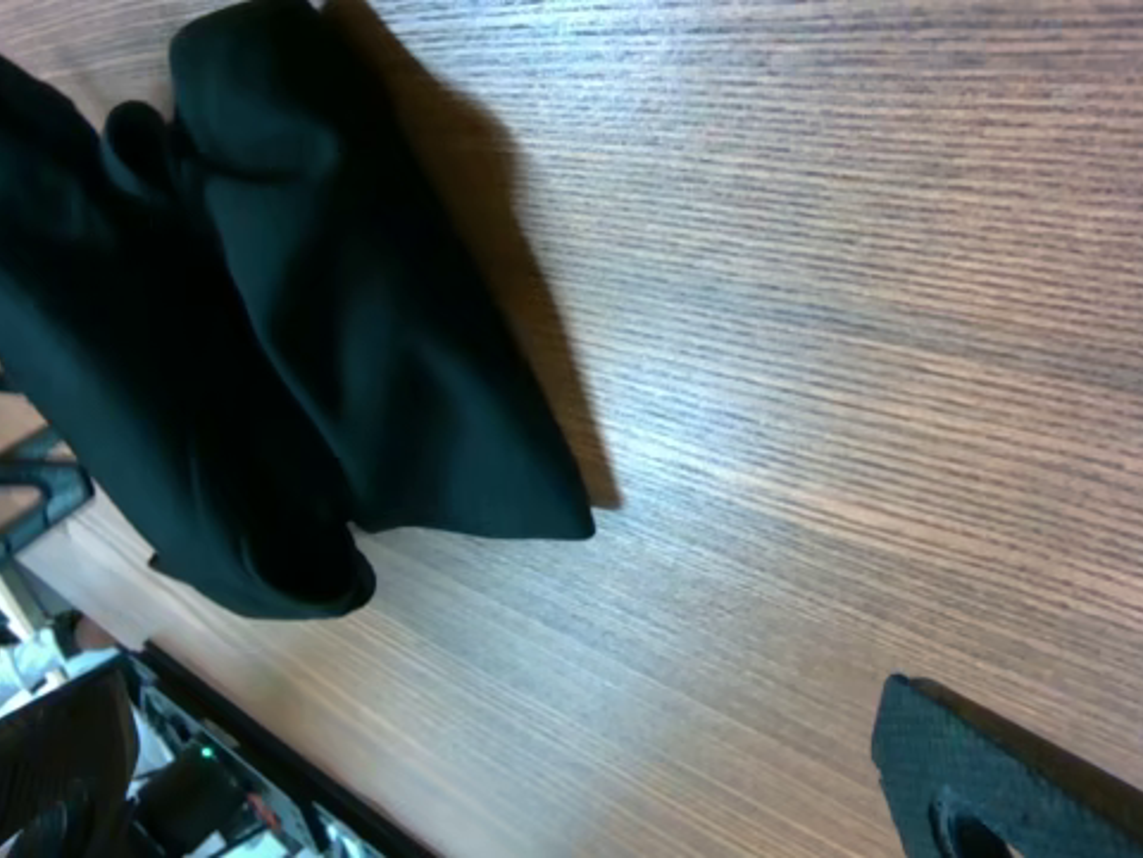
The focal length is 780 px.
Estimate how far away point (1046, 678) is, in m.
0.164
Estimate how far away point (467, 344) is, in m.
0.194
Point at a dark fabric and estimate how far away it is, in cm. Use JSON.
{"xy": [267, 337], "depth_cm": 18.7}
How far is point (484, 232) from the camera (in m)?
0.201
